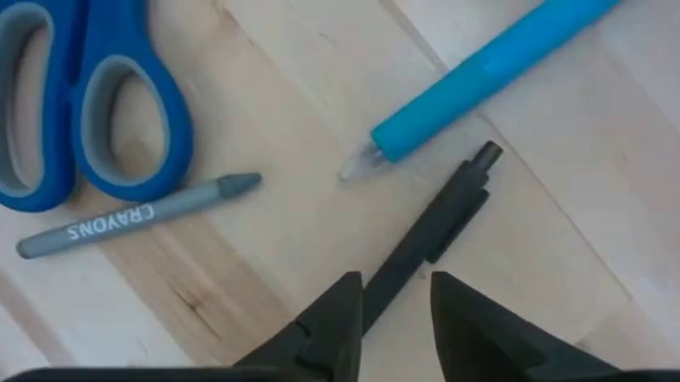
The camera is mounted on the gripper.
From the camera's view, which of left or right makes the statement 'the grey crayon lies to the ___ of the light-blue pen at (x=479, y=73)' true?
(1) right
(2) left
(2) left
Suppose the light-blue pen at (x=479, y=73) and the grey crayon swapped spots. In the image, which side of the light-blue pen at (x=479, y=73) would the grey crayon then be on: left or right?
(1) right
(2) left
(1) right
